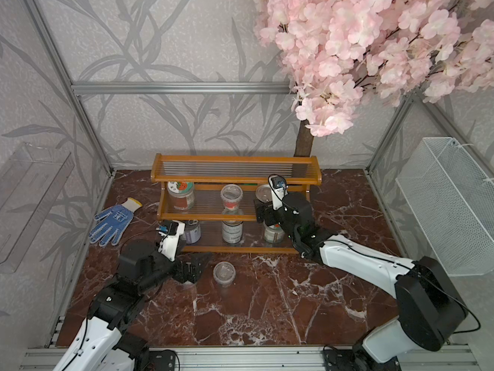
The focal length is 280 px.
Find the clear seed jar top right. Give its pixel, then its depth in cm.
(224, 272), 86.5 cm
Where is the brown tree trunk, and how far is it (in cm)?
(304, 143), 90.3 cm
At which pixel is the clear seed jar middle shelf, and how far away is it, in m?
(231, 194), 0.868 m
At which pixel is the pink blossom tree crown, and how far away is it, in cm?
(332, 58), 51.6 cm
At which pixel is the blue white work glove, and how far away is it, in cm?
(112, 221), 105.5 cm
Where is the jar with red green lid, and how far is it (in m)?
(182, 193), 0.843 m
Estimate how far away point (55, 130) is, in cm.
91.8
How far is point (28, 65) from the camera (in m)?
0.79
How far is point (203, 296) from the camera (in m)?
0.88
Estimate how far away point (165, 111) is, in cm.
105.5
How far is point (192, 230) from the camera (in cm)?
92.4
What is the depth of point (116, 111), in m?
1.05
